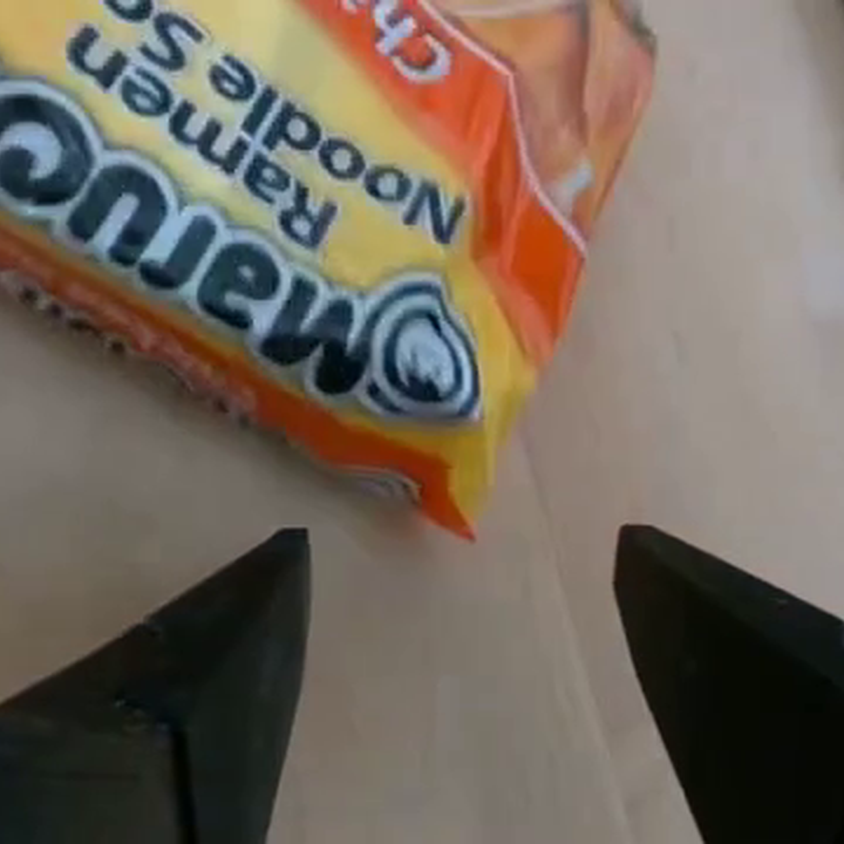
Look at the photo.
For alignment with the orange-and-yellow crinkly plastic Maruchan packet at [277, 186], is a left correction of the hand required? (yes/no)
yes
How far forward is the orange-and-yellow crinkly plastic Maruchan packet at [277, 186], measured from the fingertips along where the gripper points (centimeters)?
0.5
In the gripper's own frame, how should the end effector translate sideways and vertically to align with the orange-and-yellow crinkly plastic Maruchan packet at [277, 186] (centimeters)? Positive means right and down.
-2.5, -5.0
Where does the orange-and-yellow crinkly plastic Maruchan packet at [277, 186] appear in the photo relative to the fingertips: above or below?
above
